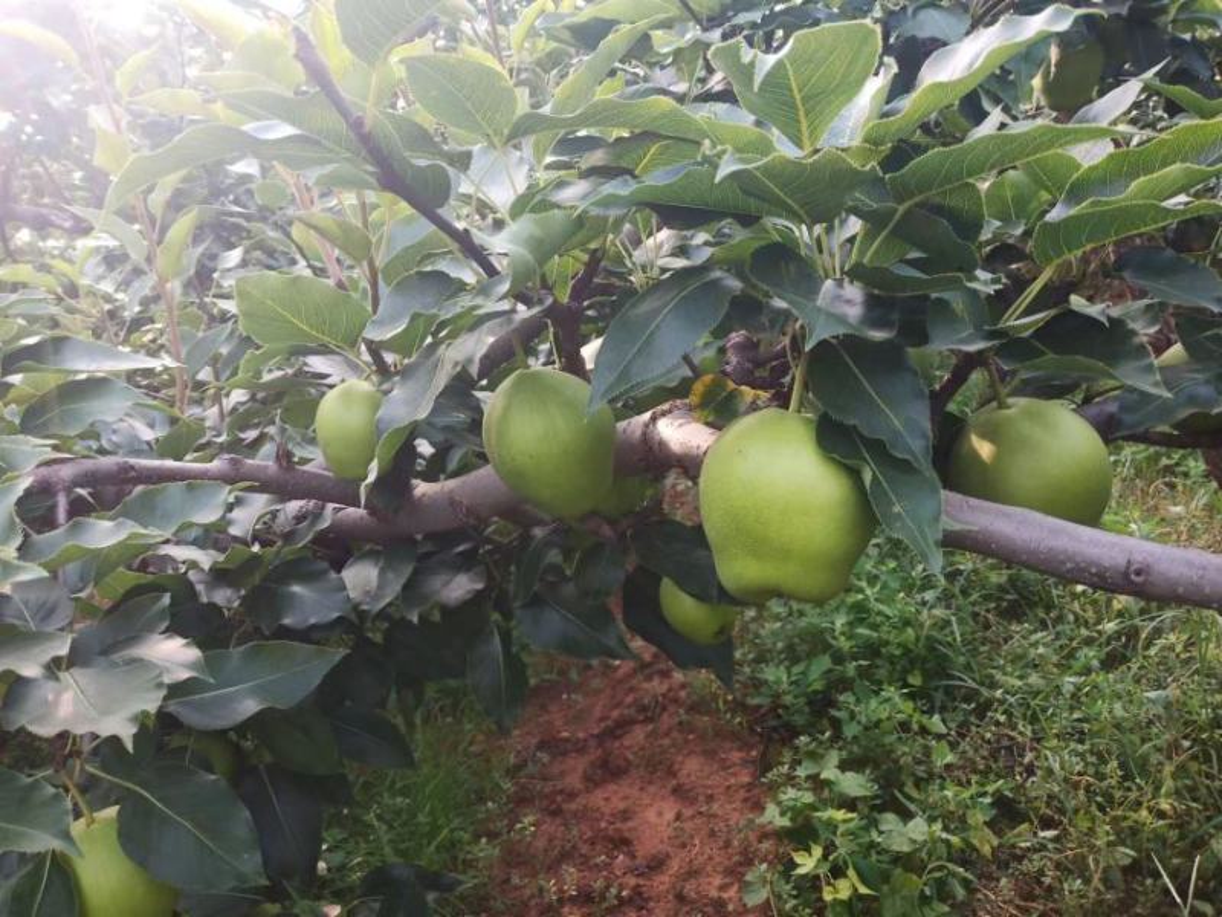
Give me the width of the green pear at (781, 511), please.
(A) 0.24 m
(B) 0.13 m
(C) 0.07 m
C
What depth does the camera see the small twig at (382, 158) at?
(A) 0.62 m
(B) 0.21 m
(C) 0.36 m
A
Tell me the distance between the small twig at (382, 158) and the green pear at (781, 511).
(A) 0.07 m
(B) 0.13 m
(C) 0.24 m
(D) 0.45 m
C
